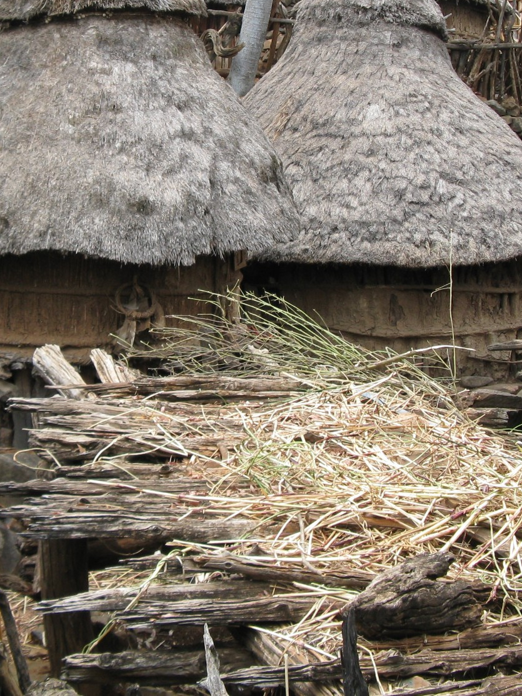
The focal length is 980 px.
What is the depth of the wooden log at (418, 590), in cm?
233.0
